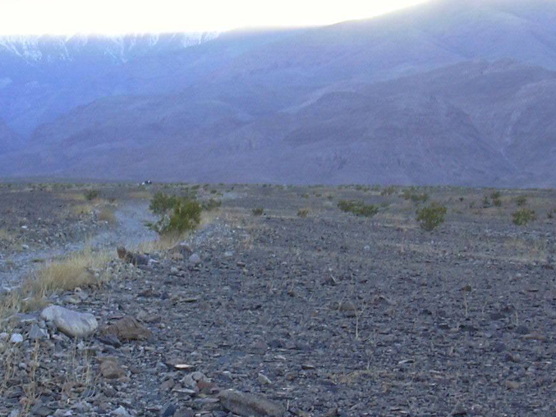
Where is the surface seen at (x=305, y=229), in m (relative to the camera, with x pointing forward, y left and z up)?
(25.46, -0.88, -0.69)

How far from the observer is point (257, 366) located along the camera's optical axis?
26.4ft

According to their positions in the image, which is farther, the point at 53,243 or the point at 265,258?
the point at 53,243

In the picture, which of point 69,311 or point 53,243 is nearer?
point 69,311

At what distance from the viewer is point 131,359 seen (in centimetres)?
817

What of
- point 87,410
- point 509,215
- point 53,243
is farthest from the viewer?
point 509,215

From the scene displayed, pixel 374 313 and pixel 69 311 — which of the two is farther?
pixel 374 313

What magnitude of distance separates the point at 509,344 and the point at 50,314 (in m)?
5.35

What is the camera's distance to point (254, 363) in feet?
26.9

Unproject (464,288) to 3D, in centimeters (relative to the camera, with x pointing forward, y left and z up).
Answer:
(1356, -314, -134)

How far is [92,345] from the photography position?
848cm

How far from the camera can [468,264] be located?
58.4 ft

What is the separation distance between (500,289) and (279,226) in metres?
12.7

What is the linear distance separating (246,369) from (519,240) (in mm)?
18792

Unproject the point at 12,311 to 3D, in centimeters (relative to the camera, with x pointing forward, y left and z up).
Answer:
(963, 325, -126)

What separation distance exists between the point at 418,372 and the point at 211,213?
24950mm

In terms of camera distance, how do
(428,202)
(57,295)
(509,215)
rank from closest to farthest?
1. (57,295)
2. (509,215)
3. (428,202)

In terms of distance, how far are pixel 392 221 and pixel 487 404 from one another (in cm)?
2622

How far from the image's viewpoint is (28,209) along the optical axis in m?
32.4

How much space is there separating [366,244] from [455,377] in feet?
44.7

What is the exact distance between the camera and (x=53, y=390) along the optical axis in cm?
698

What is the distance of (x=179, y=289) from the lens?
12435 millimetres

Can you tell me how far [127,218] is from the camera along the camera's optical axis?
3296 centimetres
